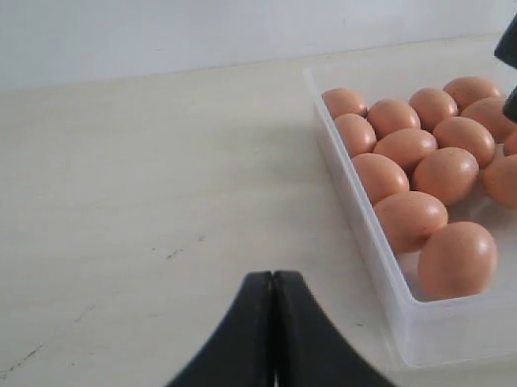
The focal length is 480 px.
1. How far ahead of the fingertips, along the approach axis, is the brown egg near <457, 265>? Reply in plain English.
Depth-wise, along the approach, the brown egg near <457, 265> lies in front of the fingers by 15.2cm.
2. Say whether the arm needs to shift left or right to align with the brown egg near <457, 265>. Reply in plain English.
From the hand's current position, the brown egg near <457, 265> is to the right.
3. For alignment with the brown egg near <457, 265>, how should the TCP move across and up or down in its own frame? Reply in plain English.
The alignment correction needed for the brown egg near <457, 265> in the tool frame is 11.2cm to the right and 7.7cm down.
